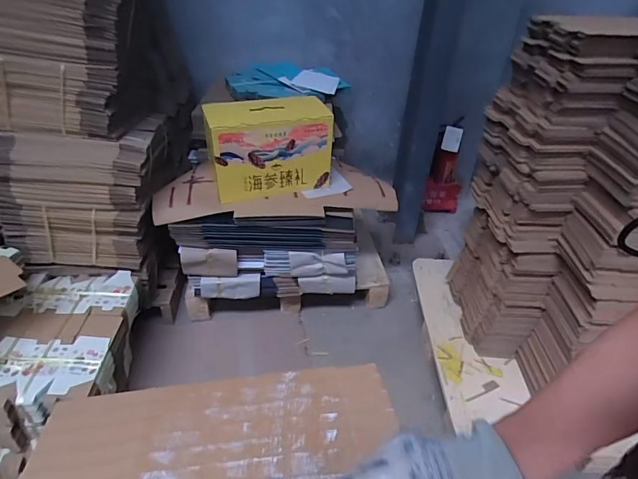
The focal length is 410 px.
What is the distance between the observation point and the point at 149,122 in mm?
1444

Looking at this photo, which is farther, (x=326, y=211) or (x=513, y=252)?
(x=326, y=211)

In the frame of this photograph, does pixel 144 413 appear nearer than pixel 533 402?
No

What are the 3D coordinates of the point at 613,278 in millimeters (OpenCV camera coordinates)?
(736, 98, 1020)

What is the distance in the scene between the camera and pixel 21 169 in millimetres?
1193

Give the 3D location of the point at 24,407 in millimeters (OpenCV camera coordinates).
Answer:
(-746, 425, 1035)

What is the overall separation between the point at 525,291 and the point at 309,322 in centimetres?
79.7

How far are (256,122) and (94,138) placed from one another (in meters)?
0.482

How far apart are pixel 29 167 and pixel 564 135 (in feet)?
4.880

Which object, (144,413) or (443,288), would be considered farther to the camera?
(443,288)

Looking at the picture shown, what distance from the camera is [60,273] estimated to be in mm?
1397

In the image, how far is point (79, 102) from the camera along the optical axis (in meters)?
1.172

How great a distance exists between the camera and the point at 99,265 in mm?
1392

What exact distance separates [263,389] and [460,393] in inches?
37.45

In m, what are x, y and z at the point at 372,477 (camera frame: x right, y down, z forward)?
(0.042, 0.187, 0.320)

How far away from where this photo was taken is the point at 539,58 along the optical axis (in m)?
1.147

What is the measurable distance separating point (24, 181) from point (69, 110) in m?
0.254

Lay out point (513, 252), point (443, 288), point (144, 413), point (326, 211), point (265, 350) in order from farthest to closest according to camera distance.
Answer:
1. point (443, 288)
2. point (265, 350)
3. point (326, 211)
4. point (513, 252)
5. point (144, 413)

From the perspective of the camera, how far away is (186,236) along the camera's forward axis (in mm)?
1381

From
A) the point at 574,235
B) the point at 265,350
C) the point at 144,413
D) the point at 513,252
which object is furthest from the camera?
the point at 265,350

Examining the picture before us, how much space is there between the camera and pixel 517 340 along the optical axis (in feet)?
4.512

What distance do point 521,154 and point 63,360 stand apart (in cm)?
136.6

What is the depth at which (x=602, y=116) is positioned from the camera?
100.6cm
